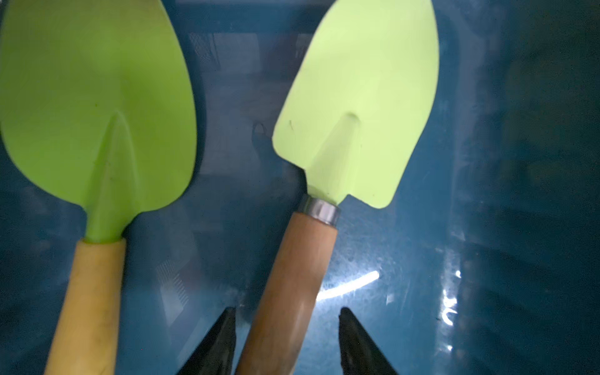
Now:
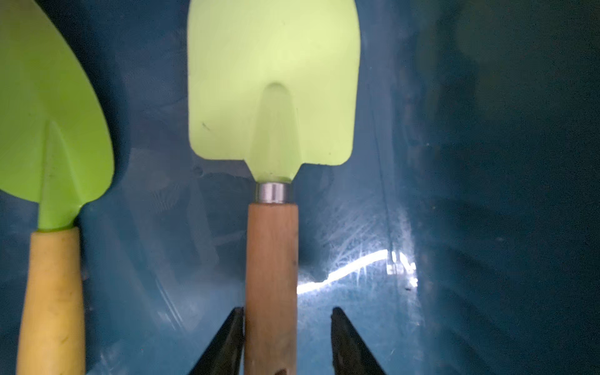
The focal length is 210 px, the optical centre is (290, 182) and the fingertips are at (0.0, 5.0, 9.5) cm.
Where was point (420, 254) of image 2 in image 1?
[461, 292]
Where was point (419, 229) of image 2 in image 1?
[461, 270]
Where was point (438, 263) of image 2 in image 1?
[476, 302]
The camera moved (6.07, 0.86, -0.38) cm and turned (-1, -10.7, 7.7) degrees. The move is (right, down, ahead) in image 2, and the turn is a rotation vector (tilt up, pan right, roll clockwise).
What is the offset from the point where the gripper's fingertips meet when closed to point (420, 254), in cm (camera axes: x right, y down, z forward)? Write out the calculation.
Same point in image 1: (461, 292)
Lens distortion: small
Without the rotation = (461, 292) rotated by (1, 10.7, -7.7) degrees = (554, 278)
Shift in x = 554 − 420 = 134 px
Pixels from centre = 554 − 290 = 264 px
Depth = (focal length × move right − pixels from centre × move ahead) / shift = (210 × 6.07 − 264 × (-0.38)) / 134 = (1274.7 − (-100.32)) / 134 = 1375.02 / 134 = 10.3 cm
Right of the camera ≈ 6.4 cm
Down from the camera ≈ 3.3 cm
Offset = (right, down, depth) − fingertips = (6.4, 3.3, 10.3) − (0.0, 5.0, 9.5) = (6.4, -1.7, 0.8) cm
If I closed now, would that point be between the fingertips? no
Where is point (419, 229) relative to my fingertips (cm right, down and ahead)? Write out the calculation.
Same point in image 1: (461, 270)
Lens distortion: small
Without the rotation = (461, 270) rotated by (1, 10.7, -7.7) degrees = (551, 252)
Shift in x = 551 − 419 = 132 px
Pixels from centre = 551 − 290 = 261 px
Depth = (focal length × move right − pixels from centre × move ahead) / shift = (210 × 6.07 − 261 × (-0.38)) / 132 = (1274.7 − (-99.18)) / 132 = 1373.88 / 132 = 10.4 cm
Right of the camera = (x − centre x) × depth / focal length = (419 − 290) × 10.4 / 210 = 6.4 cm
Down from the camera = (y − centre y) × depth / focal length = (229 − 182) × 10.4 / 210 = 2.3 cm
Offset = (right, down, depth) − fingertips = (6.4, 2.3, 10.4) − (0.0, 5.0, 9.5) = (6.4, -2.7, 0.9) cm
If I closed now, would that point be between the fingertips? no
